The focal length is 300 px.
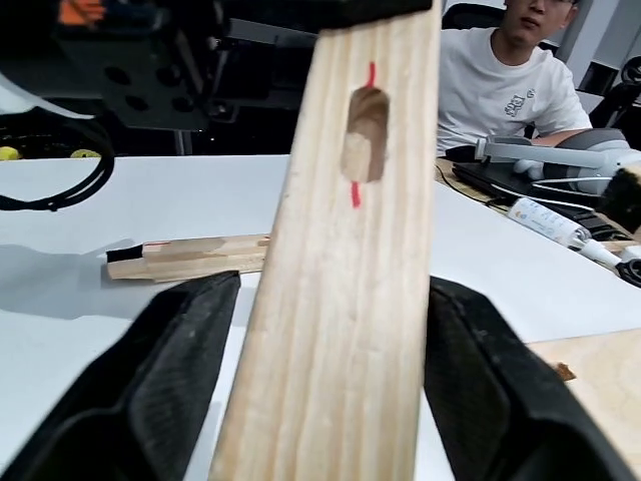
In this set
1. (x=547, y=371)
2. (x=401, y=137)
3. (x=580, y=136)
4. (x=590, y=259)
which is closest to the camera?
(x=547, y=371)

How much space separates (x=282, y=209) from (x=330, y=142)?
0.076 ft

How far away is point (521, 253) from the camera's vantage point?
37.9cm

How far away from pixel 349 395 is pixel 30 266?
0.971 ft

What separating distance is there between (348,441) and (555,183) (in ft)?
2.178

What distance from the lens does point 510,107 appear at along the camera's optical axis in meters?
1.047

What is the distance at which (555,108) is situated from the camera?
1.034 metres

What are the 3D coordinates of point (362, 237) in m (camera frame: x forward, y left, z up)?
(0.079, -0.011, 0.005)

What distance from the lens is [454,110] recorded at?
1.095 metres

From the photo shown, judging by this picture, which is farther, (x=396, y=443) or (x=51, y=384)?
(x=51, y=384)

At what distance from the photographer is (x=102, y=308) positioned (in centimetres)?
21.6

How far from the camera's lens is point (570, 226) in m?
0.408

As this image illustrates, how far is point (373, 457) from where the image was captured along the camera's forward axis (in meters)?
0.062

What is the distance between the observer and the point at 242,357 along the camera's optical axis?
0.231 ft

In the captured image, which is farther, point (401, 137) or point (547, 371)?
point (401, 137)

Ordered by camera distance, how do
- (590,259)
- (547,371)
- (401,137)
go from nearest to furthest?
(547,371), (401,137), (590,259)

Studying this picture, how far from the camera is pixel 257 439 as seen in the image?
63 millimetres

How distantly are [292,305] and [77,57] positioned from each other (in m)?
0.090

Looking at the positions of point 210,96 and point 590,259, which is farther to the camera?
point 590,259

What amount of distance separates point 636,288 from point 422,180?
43.5 centimetres

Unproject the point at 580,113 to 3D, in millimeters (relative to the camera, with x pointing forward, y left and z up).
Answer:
(1032, -892, 495)

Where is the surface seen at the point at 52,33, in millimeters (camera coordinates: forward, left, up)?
(77, 69, 58)

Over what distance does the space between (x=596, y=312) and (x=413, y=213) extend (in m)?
0.336
